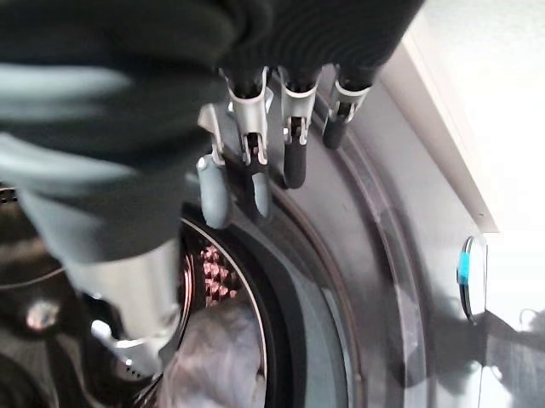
Question: What distance is the spot at [132, 314] from the camera at?
[1] 6 in
[2] 3 in
[3] 12 in
Answer: [2] 3 in

Question: In terms of distance from the camera, does the spot at [157, 346] exceed the spot at [188, 159]?
[1] No
[2] Yes
Answer: [2] Yes

Question: What distance separates the spot at [77, 269] from the camera?
[1] 3 in
[2] 2 in
Answer: [1] 3 in

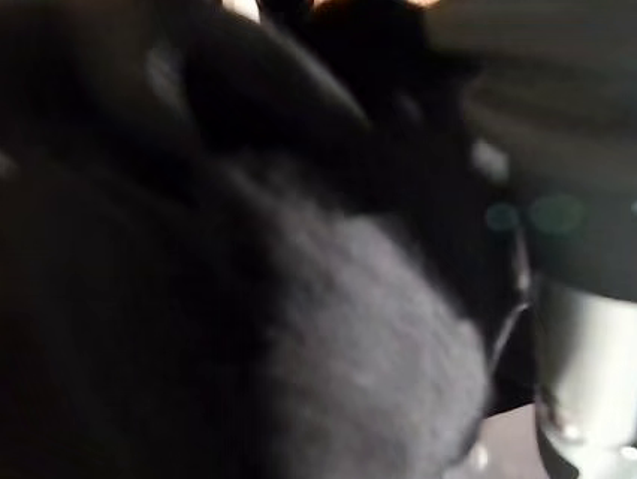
Question: What distance is the spot at [256, 327] from the camera at?
[1] 2 in
[2] 3 in
Answer: [2] 3 in

Question: In terms of distance from the camera, does the spot at [100, 12] exceed the spot at [603, 449]?
[1] Yes
[2] No
Answer: [2] No

Question: What distance separates the spot at [471, 127] from the camera?
[1] 2 in
[2] 1 in
[3] 3 in
[4] 4 in
Answer: [3] 3 in

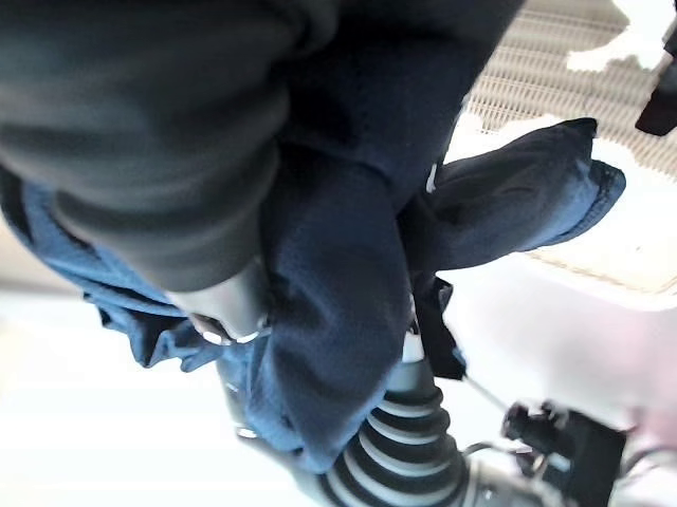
Question: What distance is the spot at [128, 147] from the camera at?
[1] 1 in
[2] 2 in
Answer: [2] 2 in

Question: In terms of distance from the camera, does the spot at [253, 192] exceed the spot at [26, 185]?
[1] Yes
[2] No
Answer: [2] No

Question: What distance separates the spot at [572, 191] from the camera?
[1] 16 in
[2] 8 in
Answer: [2] 8 in

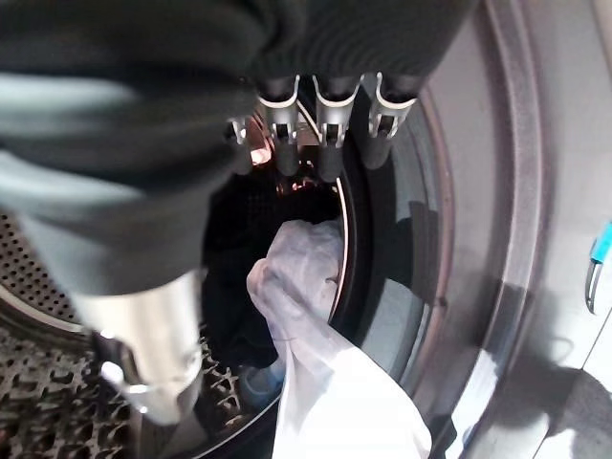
Question: What distance is the spot at [263, 273] from the camera at?
[1] 12 in
[2] 18 in
Answer: [1] 12 in

Question: In terms of distance from the camera, does the spot at [120, 380] exceed the spot at [459, 436]?
[1] Yes
[2] No
Answer: [2] No

Question: What distance separates the spot at [27, 268] from the camera?
[1] 8 in
[2] 5 in
[3] 12 in
[4] 18 in
Answer: [4] 18 in

